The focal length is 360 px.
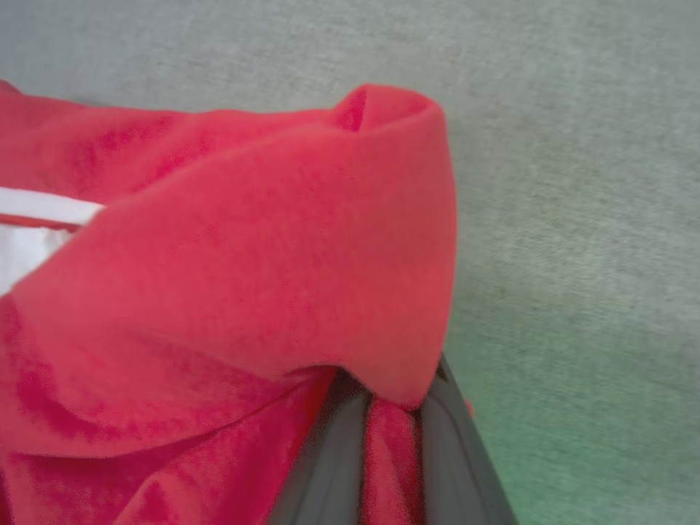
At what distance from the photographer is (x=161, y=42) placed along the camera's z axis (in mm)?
170

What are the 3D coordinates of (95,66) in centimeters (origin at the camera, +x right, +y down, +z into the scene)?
(-11.3, -8.7, 17.5)

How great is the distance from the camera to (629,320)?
10.4cm

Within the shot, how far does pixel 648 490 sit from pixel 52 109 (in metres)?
0.26

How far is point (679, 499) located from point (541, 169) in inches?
4.48

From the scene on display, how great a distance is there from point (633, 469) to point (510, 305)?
6.3 centimetres

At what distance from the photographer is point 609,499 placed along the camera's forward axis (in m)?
0.10

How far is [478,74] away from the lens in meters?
0.13

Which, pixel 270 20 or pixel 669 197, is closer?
pixel 669 197

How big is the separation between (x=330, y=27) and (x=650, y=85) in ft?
0.40

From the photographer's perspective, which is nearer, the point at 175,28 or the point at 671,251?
the point at 671,251

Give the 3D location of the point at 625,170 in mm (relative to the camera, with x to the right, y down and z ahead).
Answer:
(94, -32, 114)

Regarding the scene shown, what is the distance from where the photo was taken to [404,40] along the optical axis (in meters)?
0.14

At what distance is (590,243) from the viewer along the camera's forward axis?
11.1cm

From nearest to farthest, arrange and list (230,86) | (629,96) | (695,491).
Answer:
(695,491), (629,96), (230,86)

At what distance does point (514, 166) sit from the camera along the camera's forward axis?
0.12m

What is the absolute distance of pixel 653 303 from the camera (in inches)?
4.07

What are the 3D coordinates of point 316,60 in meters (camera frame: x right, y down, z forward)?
(-0.013, -0.079, 0.149)

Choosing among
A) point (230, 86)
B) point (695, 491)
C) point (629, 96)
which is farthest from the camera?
point (230, 86)

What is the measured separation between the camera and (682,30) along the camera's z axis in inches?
4.90

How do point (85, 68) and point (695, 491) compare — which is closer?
point (695, 491)

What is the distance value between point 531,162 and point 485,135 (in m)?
0.02
